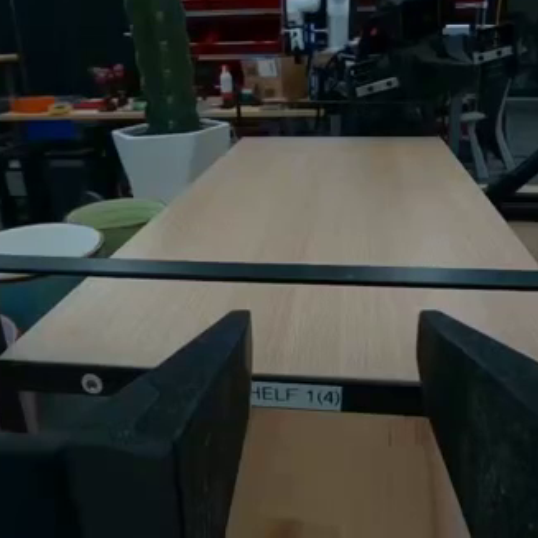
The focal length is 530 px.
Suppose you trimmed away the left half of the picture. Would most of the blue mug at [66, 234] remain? No.
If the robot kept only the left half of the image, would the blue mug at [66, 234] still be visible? Yes.
